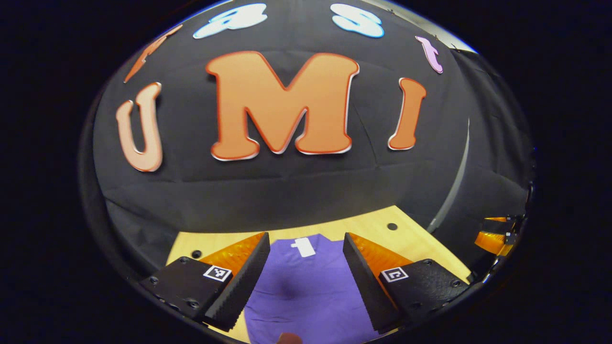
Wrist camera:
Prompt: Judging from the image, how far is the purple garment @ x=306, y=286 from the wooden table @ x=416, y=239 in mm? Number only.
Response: 546

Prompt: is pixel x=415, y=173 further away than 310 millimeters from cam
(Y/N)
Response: Y.

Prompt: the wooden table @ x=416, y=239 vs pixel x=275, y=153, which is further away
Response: wooden table @ x=416, y=239

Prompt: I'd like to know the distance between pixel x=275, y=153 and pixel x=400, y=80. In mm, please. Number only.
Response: 502

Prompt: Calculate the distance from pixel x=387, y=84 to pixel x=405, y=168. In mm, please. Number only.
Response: 427

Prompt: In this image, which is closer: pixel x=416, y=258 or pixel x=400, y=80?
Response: pixel x=400, y=80

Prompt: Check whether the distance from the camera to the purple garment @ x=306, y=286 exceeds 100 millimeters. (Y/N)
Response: Y.

